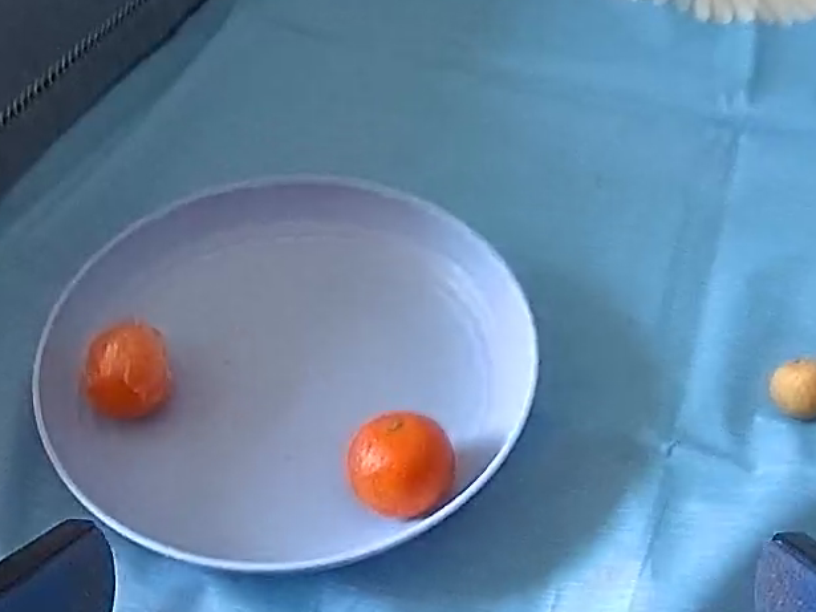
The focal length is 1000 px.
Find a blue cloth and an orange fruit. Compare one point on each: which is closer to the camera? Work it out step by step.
Blue cloth: at (683, 187), depth: about 49.2 cm
Orange fruit: at (404, 463), depth: about 34.5 cm
Depths: 34.5 < 49.2
Closer to the camera: orange fruit
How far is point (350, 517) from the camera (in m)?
0.354
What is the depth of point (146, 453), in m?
0.371
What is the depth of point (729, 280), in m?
0.448
